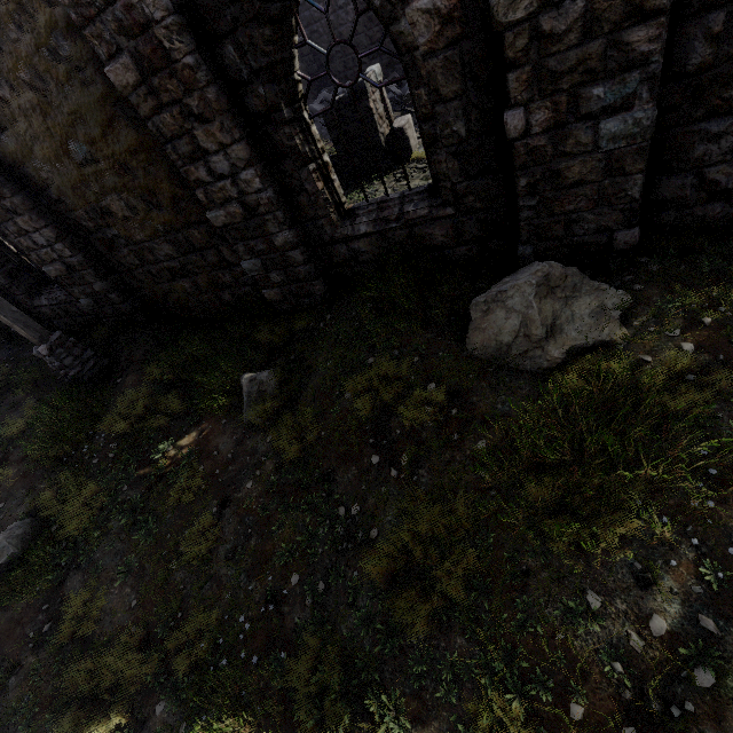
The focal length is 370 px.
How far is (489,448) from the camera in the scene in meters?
3.74

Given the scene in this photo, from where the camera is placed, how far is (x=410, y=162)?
9.42 m

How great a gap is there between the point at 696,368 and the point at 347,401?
152 inches

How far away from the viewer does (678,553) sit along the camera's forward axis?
2.78 metres

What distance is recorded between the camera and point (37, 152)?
20.9 feet

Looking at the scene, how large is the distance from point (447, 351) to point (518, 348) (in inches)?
36.9

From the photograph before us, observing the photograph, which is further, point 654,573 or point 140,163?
point 140,163

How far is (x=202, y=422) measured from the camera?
6734 millimetres

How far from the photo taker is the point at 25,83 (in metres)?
5.47

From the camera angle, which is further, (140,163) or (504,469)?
(140,163)

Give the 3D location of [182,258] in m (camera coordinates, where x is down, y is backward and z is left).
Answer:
(-2.21, -7.49, 3.76)

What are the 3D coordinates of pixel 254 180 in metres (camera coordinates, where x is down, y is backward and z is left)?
(-2.71, -5.34, 1.63)

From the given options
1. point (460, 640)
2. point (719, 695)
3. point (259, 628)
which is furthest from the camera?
point (259, 628)

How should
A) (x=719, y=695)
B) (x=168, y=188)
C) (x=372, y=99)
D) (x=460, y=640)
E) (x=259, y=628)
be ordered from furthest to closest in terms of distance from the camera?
(x=372, y=99)
(x=168, y=188)
(x=259, y=628)
(x=460, y=640)
(x=719, y=695)

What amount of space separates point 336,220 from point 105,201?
14.8 ft

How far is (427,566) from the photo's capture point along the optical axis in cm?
354

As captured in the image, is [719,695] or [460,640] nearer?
[719,695]

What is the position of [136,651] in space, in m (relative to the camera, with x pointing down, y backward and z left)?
(3.49, -4.49, 2.81)

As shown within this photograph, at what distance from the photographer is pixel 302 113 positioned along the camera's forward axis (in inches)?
199

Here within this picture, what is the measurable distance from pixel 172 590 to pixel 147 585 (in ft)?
1.41

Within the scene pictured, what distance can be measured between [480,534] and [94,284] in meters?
9.48

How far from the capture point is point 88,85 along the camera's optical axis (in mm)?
5250

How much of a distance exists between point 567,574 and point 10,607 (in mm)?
7446
